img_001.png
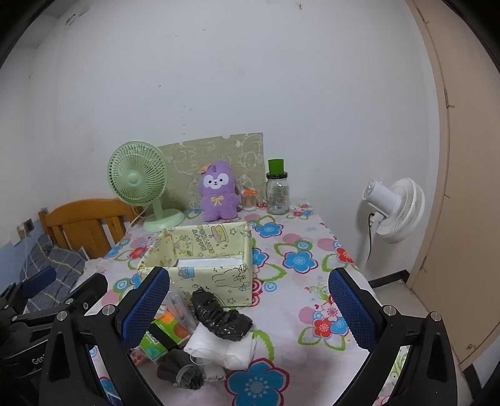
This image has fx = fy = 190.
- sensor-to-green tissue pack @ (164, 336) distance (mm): 211
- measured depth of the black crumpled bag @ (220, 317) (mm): 243
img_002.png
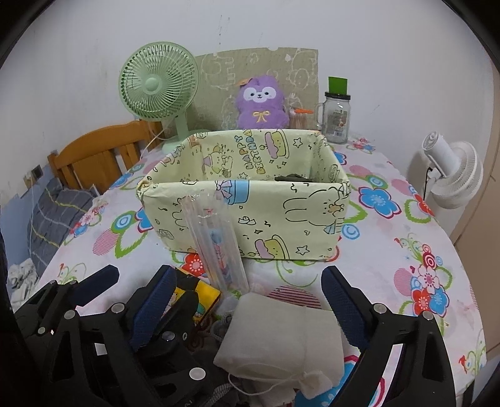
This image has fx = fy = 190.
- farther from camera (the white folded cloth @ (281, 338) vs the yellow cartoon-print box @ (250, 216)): yellow cartoon-print box
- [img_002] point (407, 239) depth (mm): 198
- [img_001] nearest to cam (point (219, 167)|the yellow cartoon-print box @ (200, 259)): yellow cartoon-print box @ (200, 259)
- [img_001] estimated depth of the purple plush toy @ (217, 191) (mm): 650
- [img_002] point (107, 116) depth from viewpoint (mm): 575
